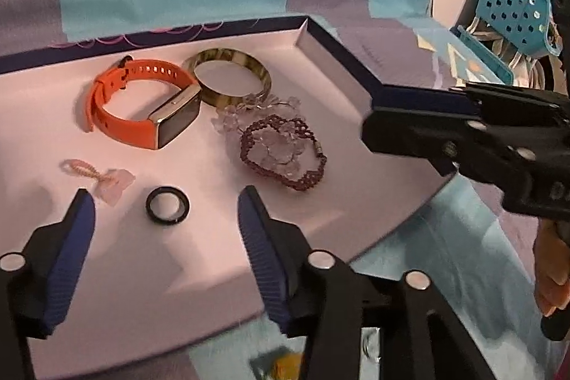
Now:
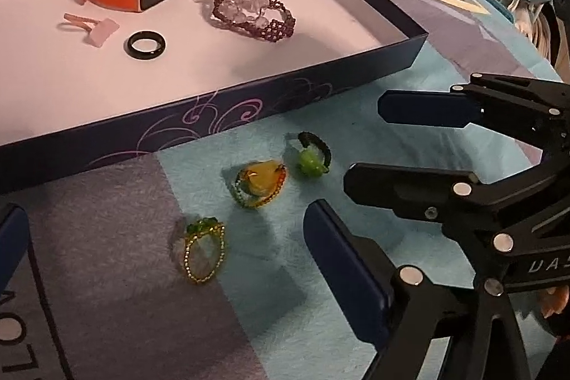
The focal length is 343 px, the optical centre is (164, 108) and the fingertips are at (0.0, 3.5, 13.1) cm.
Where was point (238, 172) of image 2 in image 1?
[267, 366]
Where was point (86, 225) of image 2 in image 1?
out of view
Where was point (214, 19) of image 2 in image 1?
[242, 163]
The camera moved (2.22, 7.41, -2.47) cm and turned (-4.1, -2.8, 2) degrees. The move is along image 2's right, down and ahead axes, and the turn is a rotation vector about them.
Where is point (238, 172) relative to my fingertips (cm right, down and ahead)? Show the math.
Match in image 1: (267, 366)
Lens distortion: too large to triangulate
Depth by eye ~ 14.8 cm
Right of the camera = (x - centre x) * depth / focal length = (238 - 164) * 14.8 / 343 = 3.2 cm
Down from the camera = (y - centre y) * depth / focal length = (172 - 108) * 14.8 / 343 = 2.8 cm
Offset = (right, down, depth) - fingertips = (3.2, 2.8, 14.8) - (0.0, 3.5, 13.1) = (3.2, -0.7, 1.7) cm
Between the fingers? no
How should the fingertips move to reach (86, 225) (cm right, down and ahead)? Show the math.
Match in image 1: out of view, so can't triangulate
Depth by eye ~ 13.0 cm
Right of the camera ~ -3.2 cm
Down from the camera ~ 4.7 cm
Offset = (right, down, depth) - fingertips = (-3.2, 4.7, 13.0) - (0.0, 3.5, 13.1) = (-3.2, 1.2, -0.1) cm
Between the fingers? maybe
